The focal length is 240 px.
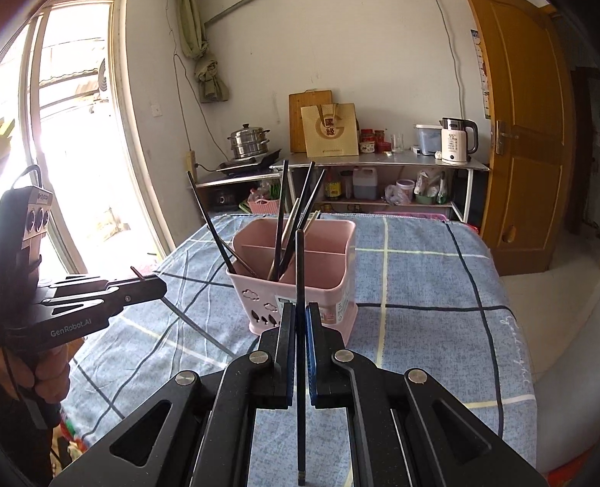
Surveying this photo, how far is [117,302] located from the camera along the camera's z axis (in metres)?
0.134

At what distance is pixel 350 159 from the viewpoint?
3.982 feet

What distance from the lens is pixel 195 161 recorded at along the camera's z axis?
4.920ft

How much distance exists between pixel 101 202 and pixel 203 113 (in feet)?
9.678

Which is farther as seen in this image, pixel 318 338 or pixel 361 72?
pixel 361 72

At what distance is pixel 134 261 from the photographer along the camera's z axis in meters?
2.124

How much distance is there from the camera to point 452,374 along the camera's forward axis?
206mm

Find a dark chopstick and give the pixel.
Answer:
[300,357]

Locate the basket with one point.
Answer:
[338, 285]

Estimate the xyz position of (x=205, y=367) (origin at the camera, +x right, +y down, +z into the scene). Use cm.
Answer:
(-13.2, 17.1, 27.6)

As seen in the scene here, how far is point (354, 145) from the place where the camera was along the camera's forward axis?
4.142 ft

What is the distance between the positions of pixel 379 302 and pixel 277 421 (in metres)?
0.223

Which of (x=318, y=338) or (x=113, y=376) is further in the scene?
(x=113, y=376)

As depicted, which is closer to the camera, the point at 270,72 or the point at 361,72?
the point at 361,72

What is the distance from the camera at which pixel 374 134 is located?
1.371 metres

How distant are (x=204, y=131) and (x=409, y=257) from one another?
1684 millimetres

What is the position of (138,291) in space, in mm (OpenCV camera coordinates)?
(-131, 38, 156)

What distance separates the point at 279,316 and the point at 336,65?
1.619 metres

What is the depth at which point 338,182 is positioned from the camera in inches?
60.50

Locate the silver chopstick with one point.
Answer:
[195,328]
